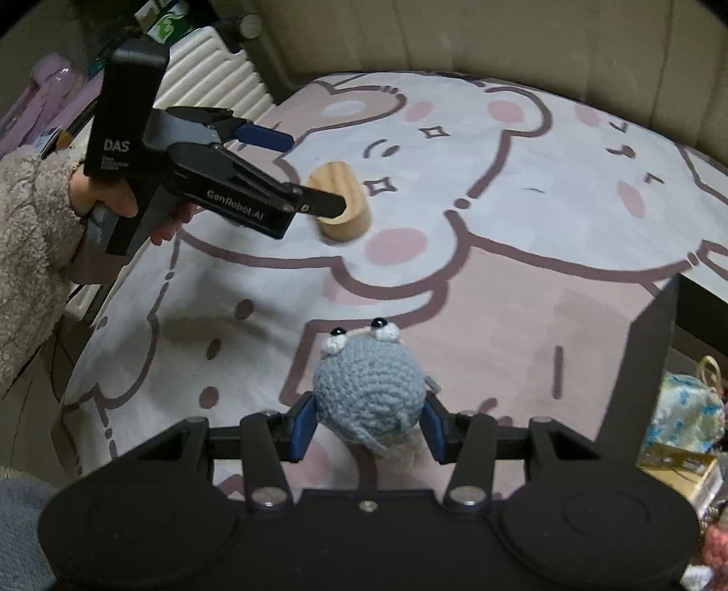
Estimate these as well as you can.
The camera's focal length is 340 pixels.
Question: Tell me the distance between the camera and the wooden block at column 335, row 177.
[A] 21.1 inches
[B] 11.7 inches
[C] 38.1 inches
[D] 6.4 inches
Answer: [B]

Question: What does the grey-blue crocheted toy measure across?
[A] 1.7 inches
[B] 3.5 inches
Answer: [A]

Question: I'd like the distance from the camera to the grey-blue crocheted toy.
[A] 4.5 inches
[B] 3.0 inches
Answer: [A]

